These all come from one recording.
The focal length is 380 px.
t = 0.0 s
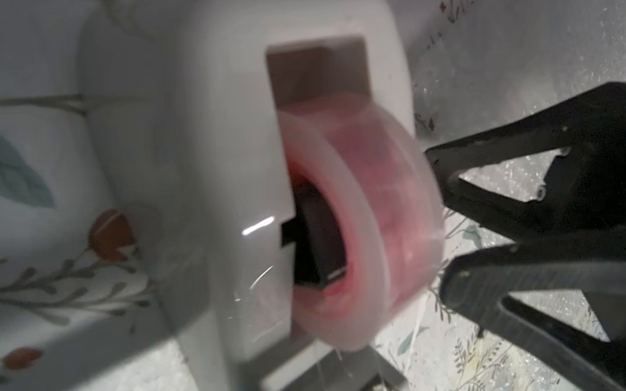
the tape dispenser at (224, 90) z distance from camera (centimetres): 6.3
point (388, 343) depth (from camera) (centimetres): 17.3
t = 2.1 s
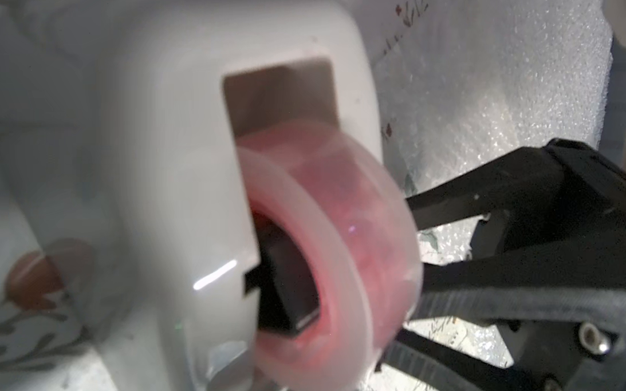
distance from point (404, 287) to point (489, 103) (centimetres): 20.8
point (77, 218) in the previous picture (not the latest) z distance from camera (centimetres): 9.5
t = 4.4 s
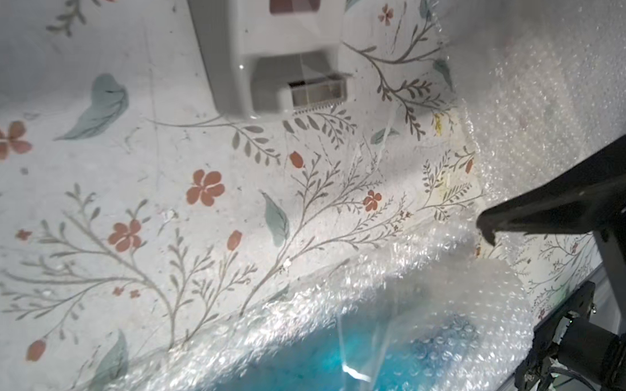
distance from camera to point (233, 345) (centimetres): 20.7
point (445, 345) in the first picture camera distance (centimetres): 20.4
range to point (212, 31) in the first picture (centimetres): 6.2
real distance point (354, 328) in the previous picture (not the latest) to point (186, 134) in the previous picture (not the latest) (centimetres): 3.7
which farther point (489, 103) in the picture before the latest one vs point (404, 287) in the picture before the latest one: point (489, 103) in the picture before the latest one
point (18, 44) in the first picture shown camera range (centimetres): 8.4
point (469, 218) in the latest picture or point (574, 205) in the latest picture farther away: point (469, 218) in the latest picture
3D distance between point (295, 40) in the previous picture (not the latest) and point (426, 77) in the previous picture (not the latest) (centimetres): 13.5
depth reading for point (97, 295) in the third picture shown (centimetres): 16.7
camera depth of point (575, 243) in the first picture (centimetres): 7.7
